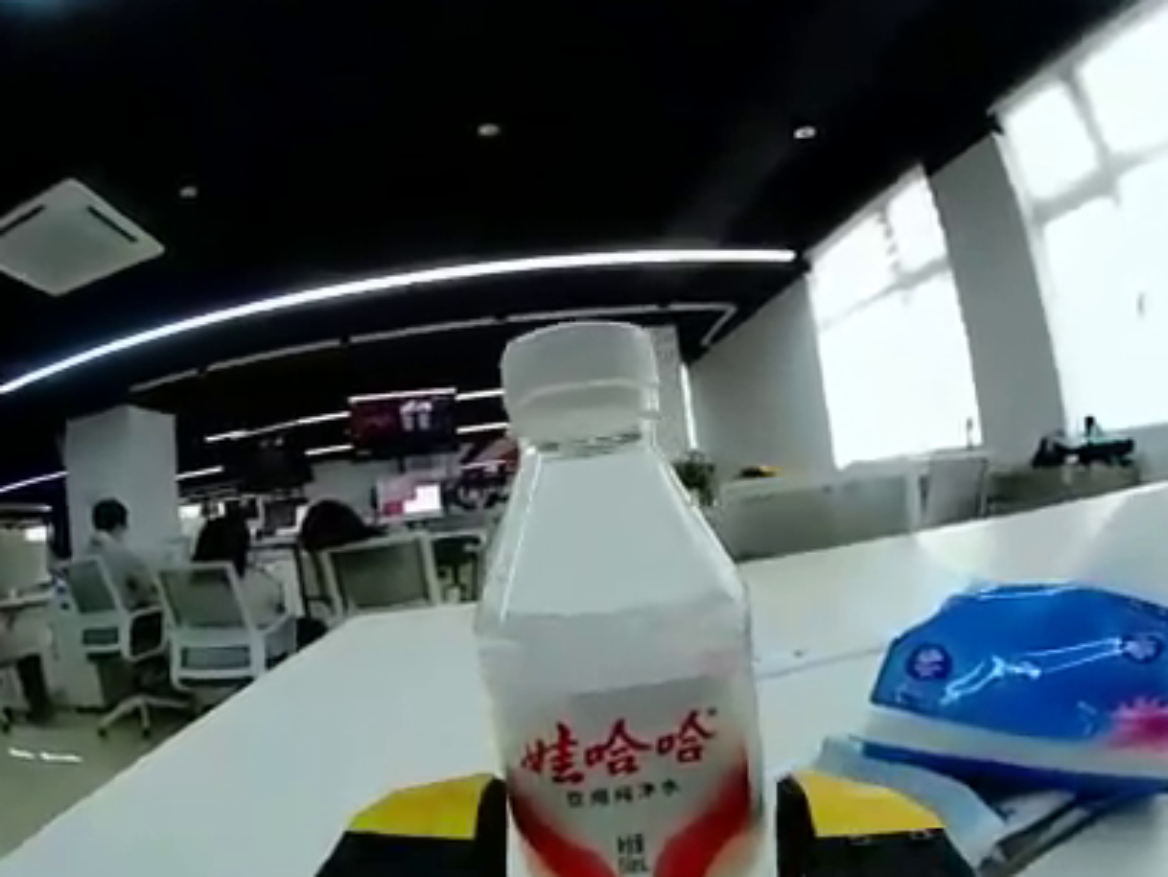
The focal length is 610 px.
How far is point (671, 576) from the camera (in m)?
0.109
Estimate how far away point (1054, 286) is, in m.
2.527
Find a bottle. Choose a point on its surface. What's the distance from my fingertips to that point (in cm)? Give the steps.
Where the fingertips would meet: at (649, 728), depth ≈ 12.4 cm
Bottle: at (614, 616), depth ≈ 10.5 cm
Ahead = object depth - fingertip depth = 10.5 - 12.4 = -1.9 cm
Right of the fingertips ≈ -0.6 cm
Down from the fingertips ≈ -2.9 cm
Total distance = √(ahead² + right² + down²) = √((-1.9)² + (-0.6)² + (-2.9)²) = 3.5 cm
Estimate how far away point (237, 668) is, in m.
2.039
